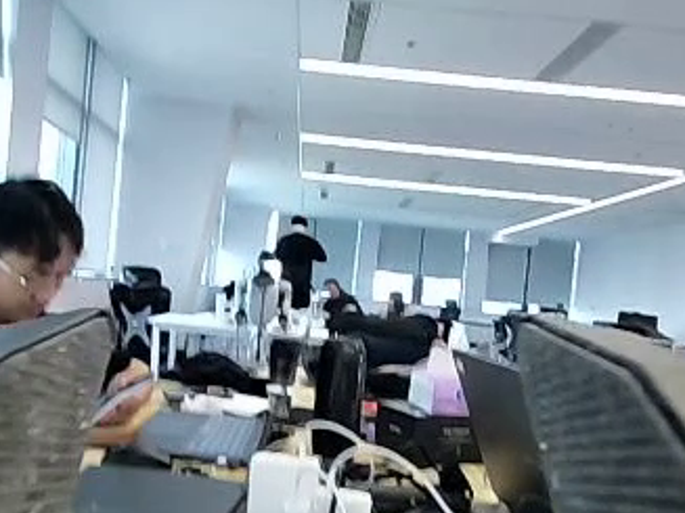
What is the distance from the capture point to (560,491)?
0.079 meters

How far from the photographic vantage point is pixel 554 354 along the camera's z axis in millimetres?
80

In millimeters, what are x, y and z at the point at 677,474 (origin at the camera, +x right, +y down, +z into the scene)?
(31, 20, 59)

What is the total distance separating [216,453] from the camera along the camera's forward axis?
1014 mm

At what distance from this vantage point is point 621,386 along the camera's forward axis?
6.8 cm

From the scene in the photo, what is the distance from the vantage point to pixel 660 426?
0.062m

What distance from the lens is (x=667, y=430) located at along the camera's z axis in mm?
61

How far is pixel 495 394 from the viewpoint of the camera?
2.765 ft

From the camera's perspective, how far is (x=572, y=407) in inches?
3.00

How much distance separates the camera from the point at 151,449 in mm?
991

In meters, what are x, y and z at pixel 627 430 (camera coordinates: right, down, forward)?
(0.030, 0.018, 0.066)
